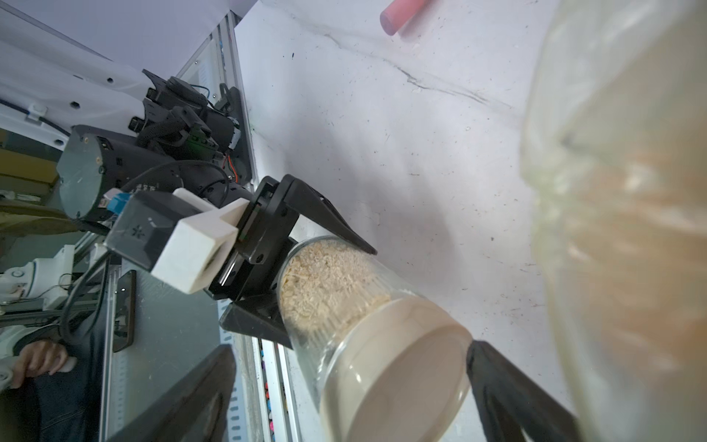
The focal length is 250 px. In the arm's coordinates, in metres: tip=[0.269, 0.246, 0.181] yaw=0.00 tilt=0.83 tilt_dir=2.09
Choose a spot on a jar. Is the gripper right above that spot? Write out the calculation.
Jar: pixel (379, 346)
Going straight down, the gripper lands at: (359, 352)
Gap right in the picture: about 0.007 m
Gap up in the picture: about 0.003 m
Picture right, in the arm's axes = (cos(yaw), sin(yaw)) = (cos(0.00), sin(0.00)) = (1.000, 0.000)
Picture up, in the arm's axes = (-sin(yaw), cos(yaw)) = (0.000, 1.000)
Move = gap right * picture right + gap up * picture up = 0.007 * (1.000, 0.000) + 0.003 * (0.000, 1.000) = (0.007, 0.003) m
New position = tip + move = (0.269, 0.246) + (0.007, 0.003) = (0.276, 0.249) m
Distance to move = sqrt(0.007^2 + 0.003^2) = 0.008 m
Lined up (within 0.02 m)? 0.008 < 0.02, so yes
